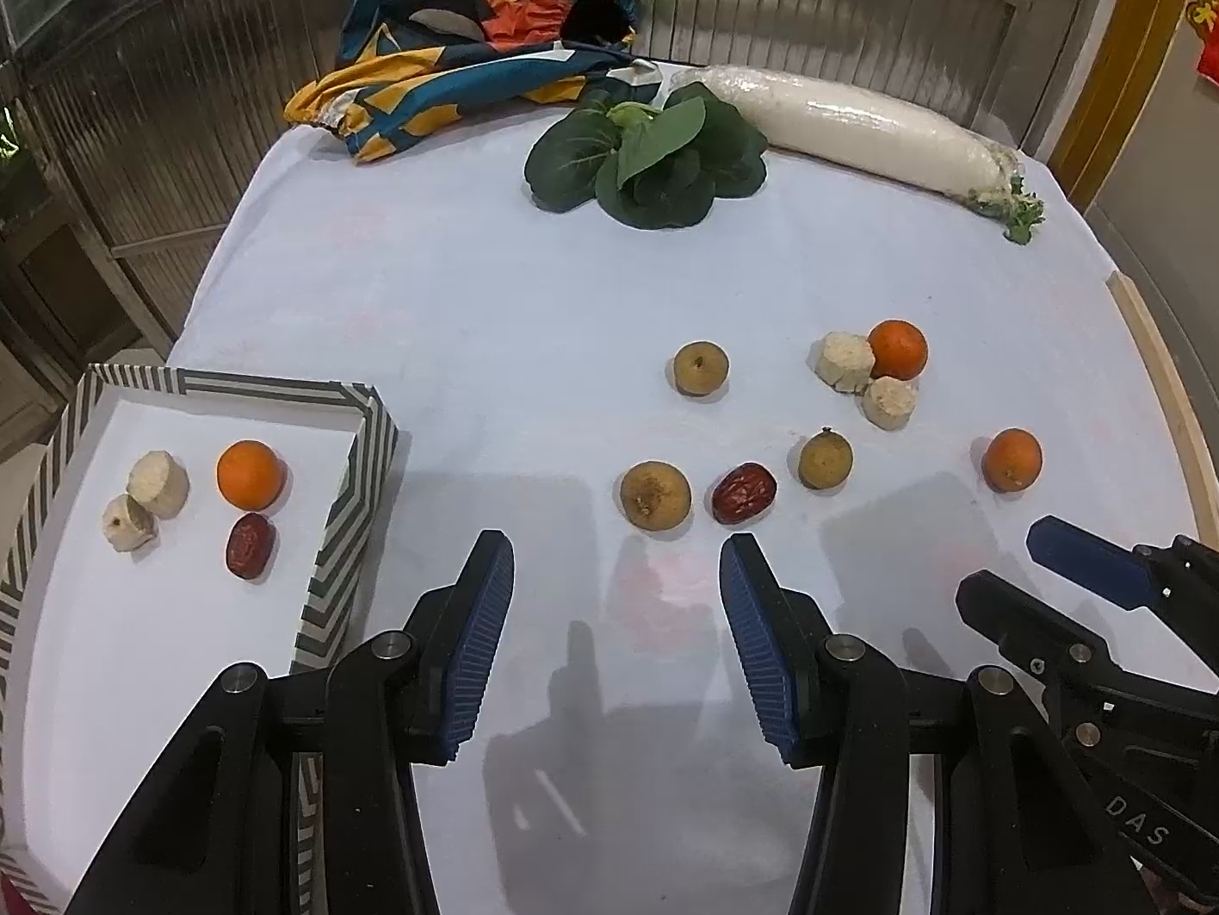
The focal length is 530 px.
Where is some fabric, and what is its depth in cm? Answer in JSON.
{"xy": [460, 30], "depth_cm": 39.0}
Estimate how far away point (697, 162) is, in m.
0.33
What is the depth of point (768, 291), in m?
0.29
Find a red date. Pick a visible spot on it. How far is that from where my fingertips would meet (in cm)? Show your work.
Where the fingertips would meet: at (612, 559), depth: about 13.1 cm
Red date: at (747, 489), depth: about 20.4 cm
Forward = object depth - fingertip depth = 20.4 - 13.1 = 7.3 cm
Right of the fingertips: about 5.3 cm
Down from the fingertips: about -0.8 cm
Distance = sqrt(forward^2 + right^2 + down^2) = sqrt(7.3^2 + 5.3^2 + (-0.8)^2) = 9.1 cm
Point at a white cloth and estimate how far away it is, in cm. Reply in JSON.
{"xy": [618, 824], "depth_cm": 14.9}
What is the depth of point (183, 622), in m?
0.17
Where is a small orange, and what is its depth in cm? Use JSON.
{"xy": [250, 474], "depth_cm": 18.9}
